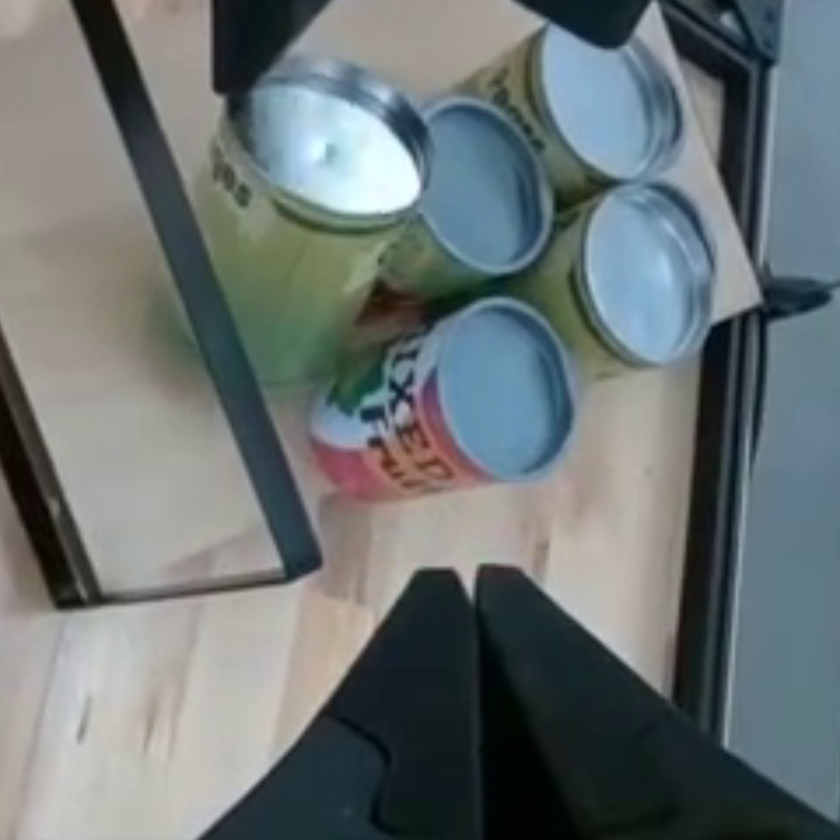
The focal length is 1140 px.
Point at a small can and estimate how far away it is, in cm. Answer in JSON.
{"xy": [617, 285], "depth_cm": 41.2}
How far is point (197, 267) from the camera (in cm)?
27.6
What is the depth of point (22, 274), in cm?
39.2
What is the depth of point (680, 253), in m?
0.44
